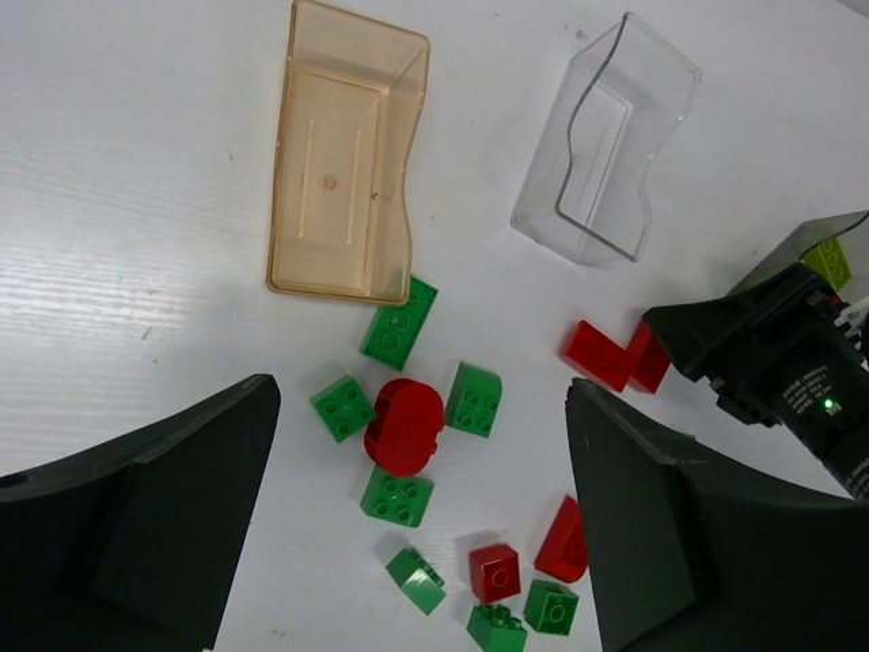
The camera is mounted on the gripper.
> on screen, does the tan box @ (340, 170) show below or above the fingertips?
In the photo, the tan box @ (340, 170) is above the fingertips.
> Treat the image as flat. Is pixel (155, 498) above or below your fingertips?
In the image, pixel (155, 498) is below the fingertips.
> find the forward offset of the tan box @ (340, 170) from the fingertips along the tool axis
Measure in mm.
Looks like 228 millimeters.
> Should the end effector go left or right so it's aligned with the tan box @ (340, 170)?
For the tan box @ (340, 170), it's left.
